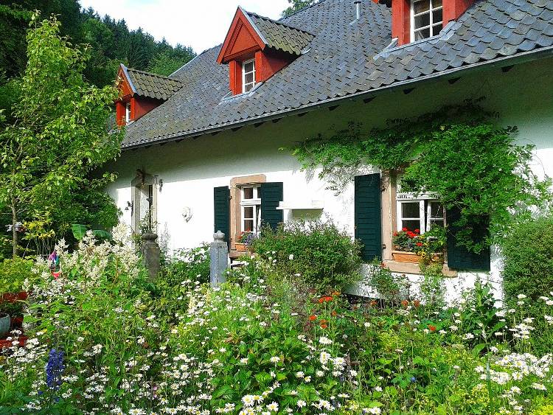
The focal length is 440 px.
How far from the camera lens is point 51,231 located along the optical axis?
8844mm

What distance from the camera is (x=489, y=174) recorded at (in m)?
5.21

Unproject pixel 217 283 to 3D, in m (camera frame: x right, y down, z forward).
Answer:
(-0.83, 1.07, 6.17)

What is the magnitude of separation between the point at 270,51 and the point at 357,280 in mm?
5116

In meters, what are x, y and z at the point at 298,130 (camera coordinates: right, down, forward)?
(0.40, -1.37, 7.84)

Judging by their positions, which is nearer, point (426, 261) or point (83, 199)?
point (426, 261)

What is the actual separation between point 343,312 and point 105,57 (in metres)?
32.6

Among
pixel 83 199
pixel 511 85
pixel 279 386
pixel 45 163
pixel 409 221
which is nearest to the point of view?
pixel 279 386

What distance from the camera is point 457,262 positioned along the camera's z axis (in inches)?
225

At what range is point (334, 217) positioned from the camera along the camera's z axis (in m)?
7.32

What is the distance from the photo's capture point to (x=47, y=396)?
9.16 ft

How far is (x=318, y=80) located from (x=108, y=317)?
527 centimetres

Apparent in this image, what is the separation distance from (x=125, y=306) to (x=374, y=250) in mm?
3797

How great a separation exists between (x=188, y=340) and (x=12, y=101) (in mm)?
9340

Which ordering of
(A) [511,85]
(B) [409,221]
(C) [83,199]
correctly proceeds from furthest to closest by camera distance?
(C) [83,199]
(B) [409,221]
(A) [511,85]

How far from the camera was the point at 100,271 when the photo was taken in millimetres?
4457

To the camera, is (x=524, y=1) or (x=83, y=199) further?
(x=83, y=199)

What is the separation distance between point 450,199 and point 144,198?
28.8ft

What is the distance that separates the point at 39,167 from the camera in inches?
332

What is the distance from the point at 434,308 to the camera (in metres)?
5.64

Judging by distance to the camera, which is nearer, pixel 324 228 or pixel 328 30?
pixel 324 228

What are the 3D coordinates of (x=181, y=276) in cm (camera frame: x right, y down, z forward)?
(-157, 115, 728)

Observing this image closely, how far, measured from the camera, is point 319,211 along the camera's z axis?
7.55m
